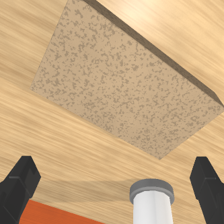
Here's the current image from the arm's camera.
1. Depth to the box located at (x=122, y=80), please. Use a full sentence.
The distance between the lens and the box located at (x=122, y=80) is 18.7 centimeters.
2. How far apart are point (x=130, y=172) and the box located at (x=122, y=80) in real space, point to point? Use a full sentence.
The segment joining point (x=130, y=172) and the box located at (x=122, y=80) has a length of 21.7 centimeters.
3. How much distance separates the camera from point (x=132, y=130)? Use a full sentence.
The camera is separated from point (x=132, y=130) by 22.6 centimeters.
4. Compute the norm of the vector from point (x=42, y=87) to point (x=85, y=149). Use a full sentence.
The distance from point (x=42, y=87) to point (x=85, y=149) is 14.8 centimeters.
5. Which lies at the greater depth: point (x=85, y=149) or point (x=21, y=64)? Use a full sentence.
Looking at point (x=85, y=149) and point (x=21, y=64), the one further back is point (x=85, y=149).
